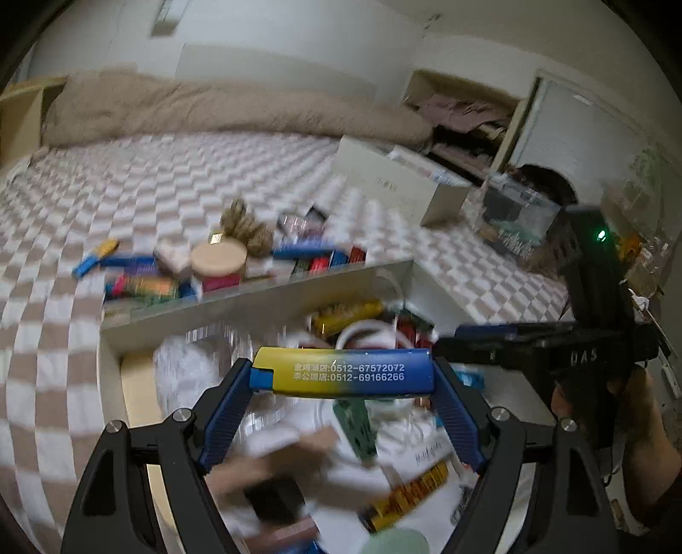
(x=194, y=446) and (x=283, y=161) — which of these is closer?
(x=194, y=446)

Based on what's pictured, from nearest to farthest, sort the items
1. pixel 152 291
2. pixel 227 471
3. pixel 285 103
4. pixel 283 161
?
pixel 227 471 → pixel 152 291 → pixel 283 161 → pixel 285 103

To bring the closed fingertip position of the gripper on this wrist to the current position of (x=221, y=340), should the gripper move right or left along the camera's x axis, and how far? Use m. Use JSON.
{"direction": "left", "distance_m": 0.084}

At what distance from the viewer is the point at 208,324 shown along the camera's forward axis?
17.3cm

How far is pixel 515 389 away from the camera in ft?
0.703

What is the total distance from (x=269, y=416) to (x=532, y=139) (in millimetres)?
1498

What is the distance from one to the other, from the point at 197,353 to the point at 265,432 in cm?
7.1

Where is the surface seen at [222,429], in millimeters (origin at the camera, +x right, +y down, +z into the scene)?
(-40, 47, 75)

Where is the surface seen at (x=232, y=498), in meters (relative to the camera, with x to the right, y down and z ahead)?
(-0.066, 0.128, 0.115)

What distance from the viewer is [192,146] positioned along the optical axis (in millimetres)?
596

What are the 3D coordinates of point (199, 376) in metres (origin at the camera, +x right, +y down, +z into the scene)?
(-0.081, 0.049, 0.132)

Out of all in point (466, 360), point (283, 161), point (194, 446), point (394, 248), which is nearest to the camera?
point (194, 446)

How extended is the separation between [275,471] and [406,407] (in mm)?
121

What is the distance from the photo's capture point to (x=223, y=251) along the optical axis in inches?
11.04

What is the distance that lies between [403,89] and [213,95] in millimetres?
1275

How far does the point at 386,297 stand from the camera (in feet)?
0.965

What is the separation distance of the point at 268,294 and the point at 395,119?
54.50 inches

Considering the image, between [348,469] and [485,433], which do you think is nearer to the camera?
[485,433]

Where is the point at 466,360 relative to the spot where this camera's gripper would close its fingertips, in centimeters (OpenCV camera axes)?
(7.5, 0.5, 0.7)

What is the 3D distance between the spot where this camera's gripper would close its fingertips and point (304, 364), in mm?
28

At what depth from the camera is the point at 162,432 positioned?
2.32 inches

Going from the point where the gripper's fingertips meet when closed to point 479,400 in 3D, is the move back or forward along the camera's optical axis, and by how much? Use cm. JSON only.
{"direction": "back", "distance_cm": 5.3}

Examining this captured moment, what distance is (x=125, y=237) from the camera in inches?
10.44

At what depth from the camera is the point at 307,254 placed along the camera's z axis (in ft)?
1.088

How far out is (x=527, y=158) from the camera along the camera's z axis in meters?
0.932

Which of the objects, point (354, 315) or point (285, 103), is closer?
point (354, 315)

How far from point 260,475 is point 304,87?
60.81 inches
